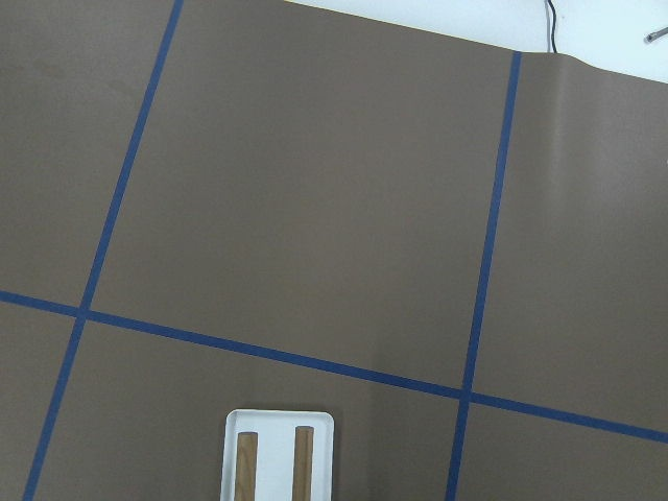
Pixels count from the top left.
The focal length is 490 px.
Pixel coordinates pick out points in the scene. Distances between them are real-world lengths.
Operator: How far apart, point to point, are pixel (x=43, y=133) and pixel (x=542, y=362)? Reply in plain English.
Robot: The 3D distance between pixel (x=43, y=133) and pixel (x=542, y=362) comes to 59.3 cm.
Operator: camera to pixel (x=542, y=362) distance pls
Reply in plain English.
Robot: In this image, the depth of pixel (x=542, y=362) is roughly 50.7 cm.
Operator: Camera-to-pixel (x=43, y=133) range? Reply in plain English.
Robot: The distance between the lens and pixel (x=43, y=133) is 53.4 cm.
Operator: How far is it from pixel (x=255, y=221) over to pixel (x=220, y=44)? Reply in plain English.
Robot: As the crow flies, pixel (x=255, y=221) to pixel (x=220, y=44) is 21.6 cm.
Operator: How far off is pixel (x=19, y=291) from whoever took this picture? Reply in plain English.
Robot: The distance from the camera to pixel (x=19, y=291) comes out to 50.2 cm.
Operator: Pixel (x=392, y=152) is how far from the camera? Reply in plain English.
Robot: The estimated depth of pixel (x=392, y=152) from the camera is 54.4 cm.
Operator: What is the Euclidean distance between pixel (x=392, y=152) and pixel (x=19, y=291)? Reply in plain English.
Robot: Between pixel (x=392, y=152) and pixel (x=19, y=291), the distance is 42.3 cm.
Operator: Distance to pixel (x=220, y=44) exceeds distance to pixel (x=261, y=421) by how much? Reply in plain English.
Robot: The difference in camera distance, pixel (x=220, y=44) minus pixel (x=261, y=421), is 7.5 cm.
